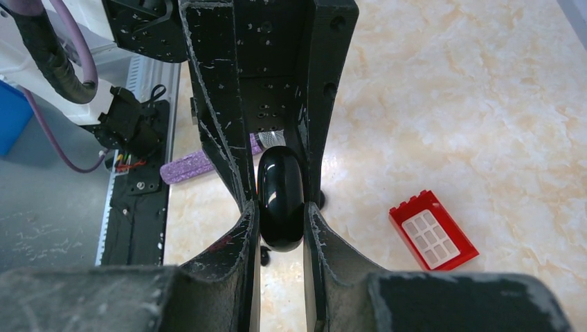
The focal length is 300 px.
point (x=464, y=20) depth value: 52.3 cm
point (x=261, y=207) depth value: 14.2 cm
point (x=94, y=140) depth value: 62.8 cm
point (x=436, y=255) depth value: 39.9 cm
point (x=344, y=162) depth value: 48.1 cm
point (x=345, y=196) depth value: 46.0 cm
